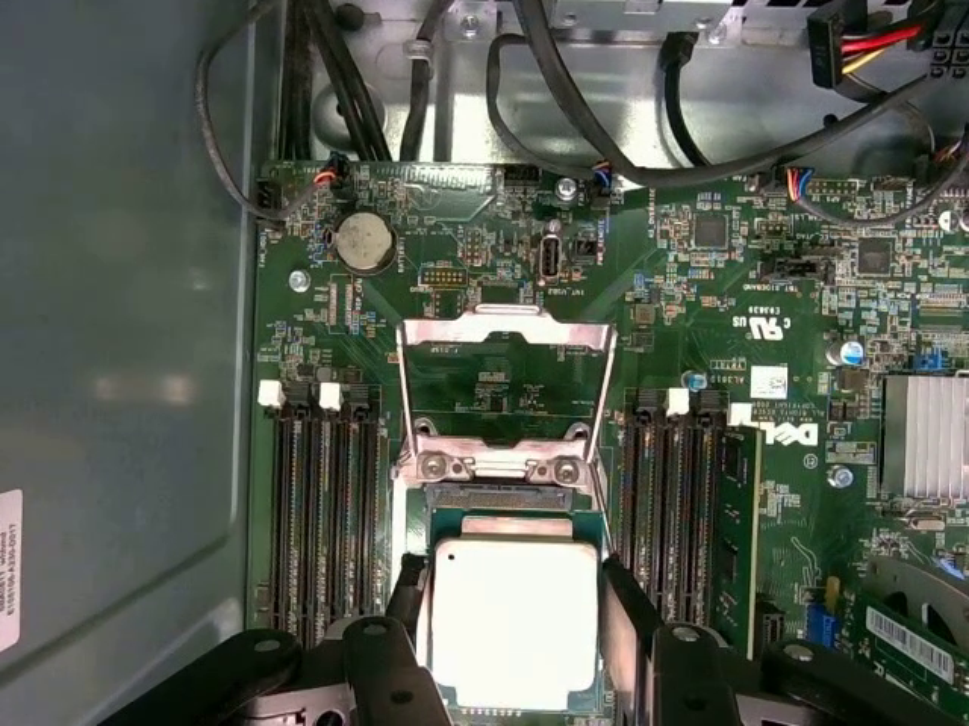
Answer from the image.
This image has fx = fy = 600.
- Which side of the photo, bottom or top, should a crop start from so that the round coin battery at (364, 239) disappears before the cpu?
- top
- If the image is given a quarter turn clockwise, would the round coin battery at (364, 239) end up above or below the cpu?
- above
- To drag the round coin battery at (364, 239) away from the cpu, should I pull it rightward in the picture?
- no
